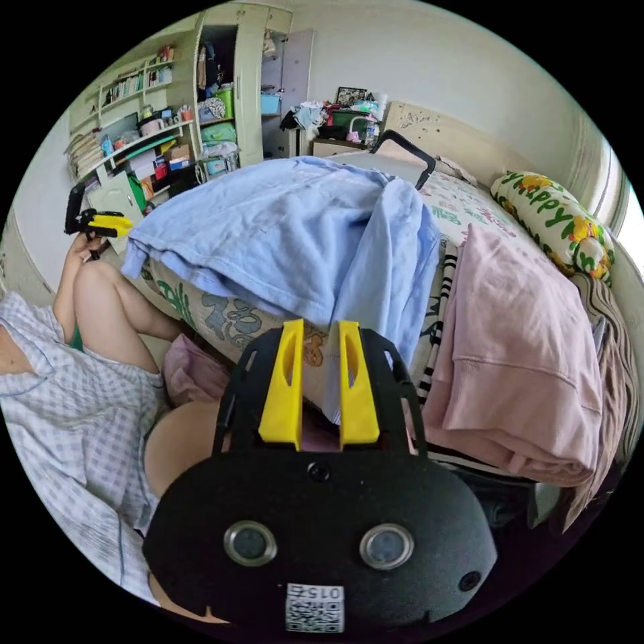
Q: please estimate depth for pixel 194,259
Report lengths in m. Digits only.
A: 0.251
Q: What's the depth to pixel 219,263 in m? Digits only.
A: 0.250
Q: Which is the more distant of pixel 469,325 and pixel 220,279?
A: pixel 220,279
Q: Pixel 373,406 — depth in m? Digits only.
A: 0.068
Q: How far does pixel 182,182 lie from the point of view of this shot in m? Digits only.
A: 1.396
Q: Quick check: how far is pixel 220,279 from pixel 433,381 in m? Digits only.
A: 0.315
